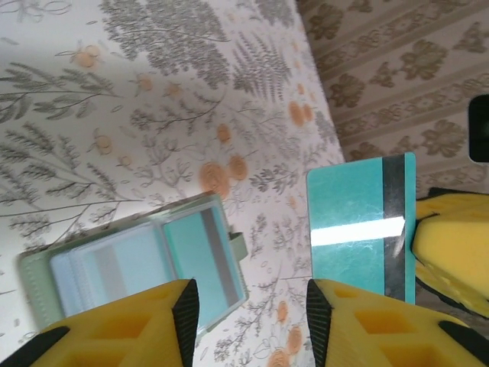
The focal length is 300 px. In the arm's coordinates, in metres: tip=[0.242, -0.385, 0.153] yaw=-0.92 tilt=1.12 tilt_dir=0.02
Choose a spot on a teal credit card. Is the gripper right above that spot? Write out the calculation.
Teal credit card: pixel (362, 200)
Where the gripper would land: (83, 295)
Error right in the image ≈ 0.035 m
Error up in the image ≈ 0.033 m
Image right, in the arm's axes = (cos(yaw), sin(yaw)) = (cos(-0.92), sin(-0.92)) = (0.606, -0.796)
Image up, in the arm's axes = (-sin(yaw), cos(yaw)) = (0.796, 0.606)
Move = error right × image right + error up × image up = 0.035 × (0.606, -0.796) + 0.033 × (0.796, 0.606) = (0.047, -0.008) m
New position = tip + move = (0.242, -0.385) + (0.047, -0.008) = (0.289, -0.393) m
Length of the move = √(0.047² + (-0.008)²) = 0.048 m
Lined up (within 0.02 m)? 0.048 ≥ 0.02, so no
